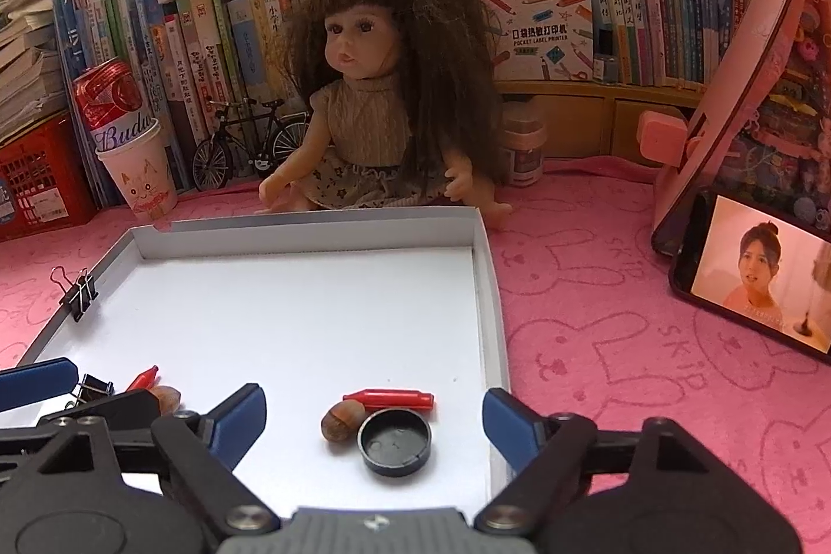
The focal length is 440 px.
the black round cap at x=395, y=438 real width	3.5 cm.
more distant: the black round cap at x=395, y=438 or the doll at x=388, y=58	The doll.
